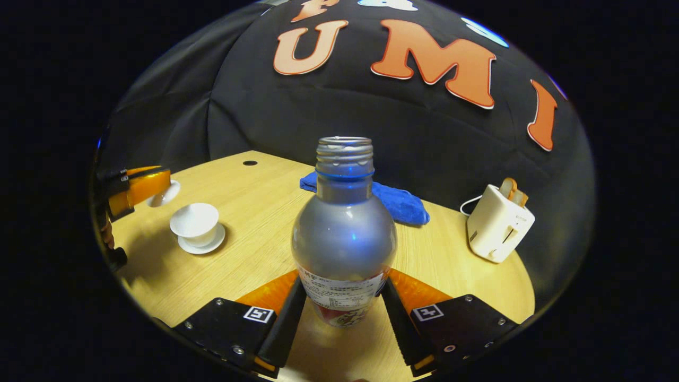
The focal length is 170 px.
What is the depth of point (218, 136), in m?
0.548
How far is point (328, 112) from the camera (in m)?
0.422
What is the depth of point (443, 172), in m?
0.389
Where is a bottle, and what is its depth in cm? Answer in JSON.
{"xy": [342, 229], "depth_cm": 7.1}
